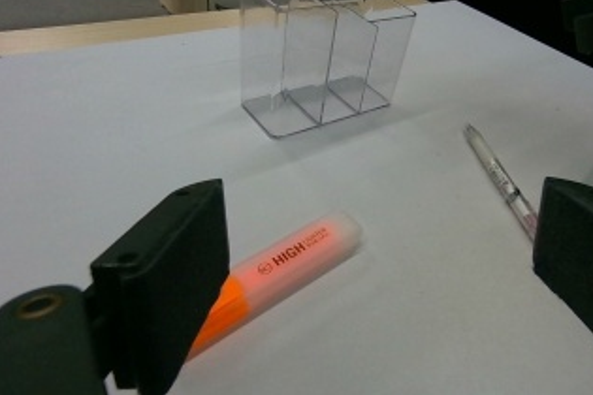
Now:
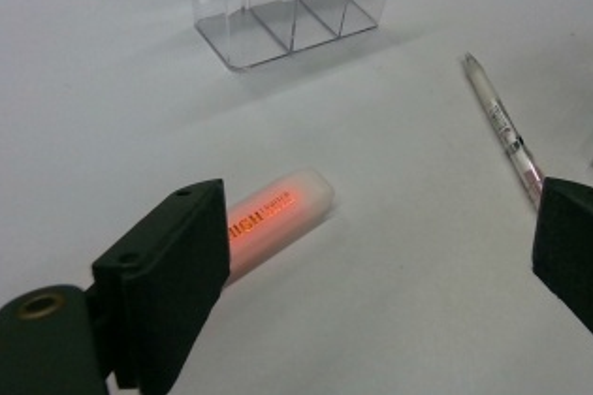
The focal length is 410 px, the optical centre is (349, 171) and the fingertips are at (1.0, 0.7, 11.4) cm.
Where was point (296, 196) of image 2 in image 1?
[331, 232]
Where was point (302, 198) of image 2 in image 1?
[336, 233]
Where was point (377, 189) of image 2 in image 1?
[397, 230]
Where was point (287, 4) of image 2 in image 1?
[317, 88]
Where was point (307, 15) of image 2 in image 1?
[332, 97]
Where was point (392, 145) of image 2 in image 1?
[408, 196]
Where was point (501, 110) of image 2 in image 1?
[499, 167]
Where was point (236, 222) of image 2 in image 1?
[283, 251]
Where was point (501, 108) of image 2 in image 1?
[499, 165]
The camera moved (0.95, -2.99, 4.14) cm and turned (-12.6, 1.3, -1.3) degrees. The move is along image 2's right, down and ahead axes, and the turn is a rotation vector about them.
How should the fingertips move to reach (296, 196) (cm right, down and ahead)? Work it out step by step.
In image 1: (331, 232)
Lens distortion: small
With the camera's turn undone = (331, 232) rotated by (12.6, -1.3, 1.3) degrees = (321, 141)
Parallax in y = 141 - 196 = -55 px
Pixels from centre = 141 - 171 = -30 px
Depth = (focal length * move down - pixels from centre * move ahead) / parallax = (410 * (-2.99) - (-30) * 4.14) / (-55) = (-1225.9 - (-124.2)) / (-55) = -1101.7 / (-55) = 20.0 cm
Right of the camera = (x - centre x) * depth / focal length = (296 - 349) * 20.0 / 410 = -2.6 cm
Down from the camera = (y - centre y) * depth / focal length = (196 - 171) * 20.0 / 410 = 1.2 cm
Offset = (right, down, depth) - fingertips = (-2.6, 1.2, 20.0) - (1.0, 0.7, 11.4) = (-3.6, 0.5, 8.6) cm
Between the fingers? no
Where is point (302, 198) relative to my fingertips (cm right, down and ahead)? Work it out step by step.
In image 1: (336, 233)
Lens distortion: small
With the camera's turn undone = (336, 233) rotated by (12.6, -1.3, 1.3) degrees = (326, 142)
Parallax in y = 142 - 198 = -56 px
Pixels from centre = 142 - 171 = -29 px
Depth = (focal length * move down - pixels from centre * move ahead) / parallax = (410 * (-2.99) - (-29) * 4.14) / (-56) = (-1225.9 - (-120.06)) / (-56) = -1105.84 / (-56) = 19.7 cm
Right of the camera = (x - centre x) * depth / focal length = (302 - 349) * 19.7 / 410 = -2.3 cm
Down from the camera = (y - centre y) * depth / focal length = (198 - 171) * 19.7 / 410 = 1.3 cm
Offset = (right, down, depth) - fingertips = (-2.3, 1.3, 19.7) - (1.0, 0.7, 11.4) = (-3.3, 0.6, 8.3) cm
Between the fingers? no
